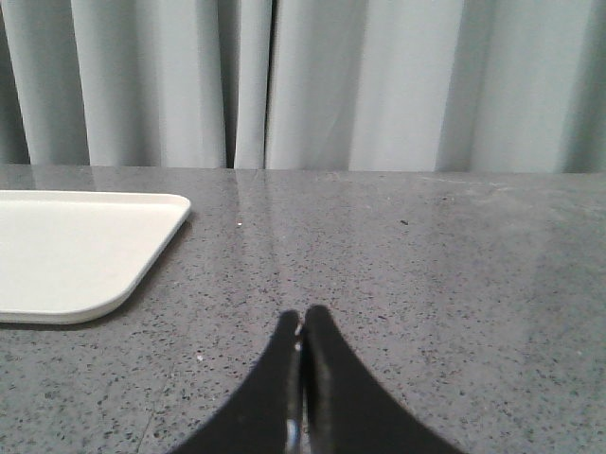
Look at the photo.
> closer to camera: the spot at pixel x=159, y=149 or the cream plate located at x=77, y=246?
That's the cream plate located at x=77, y=246.
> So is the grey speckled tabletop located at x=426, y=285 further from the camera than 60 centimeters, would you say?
no
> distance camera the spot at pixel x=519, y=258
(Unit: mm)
Maybe 387 millimeters.
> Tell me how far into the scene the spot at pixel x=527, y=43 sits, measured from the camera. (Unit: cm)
It's 58.3 centimeters away.
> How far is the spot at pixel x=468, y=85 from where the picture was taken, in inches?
It's 23.9 inches away.
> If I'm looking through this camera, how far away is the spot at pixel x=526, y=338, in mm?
285 millimeters.
